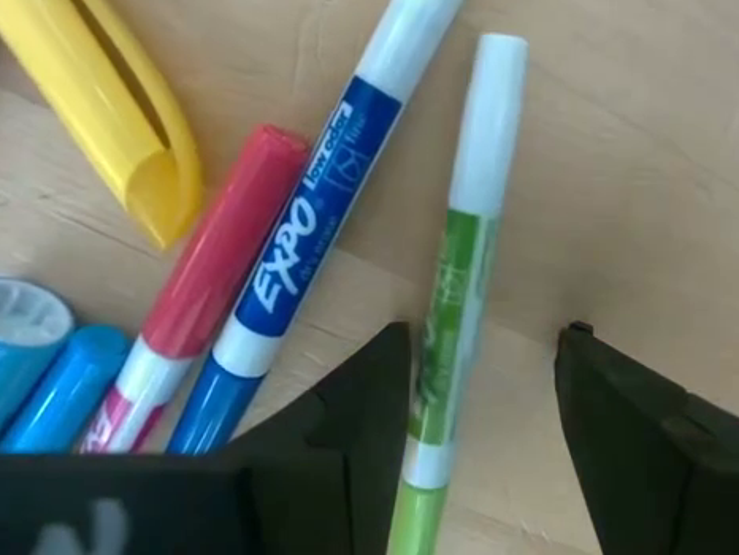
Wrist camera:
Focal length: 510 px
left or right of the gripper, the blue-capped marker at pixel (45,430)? Left
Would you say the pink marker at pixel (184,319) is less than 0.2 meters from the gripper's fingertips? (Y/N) Y
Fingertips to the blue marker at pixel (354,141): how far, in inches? About 2.1 inches
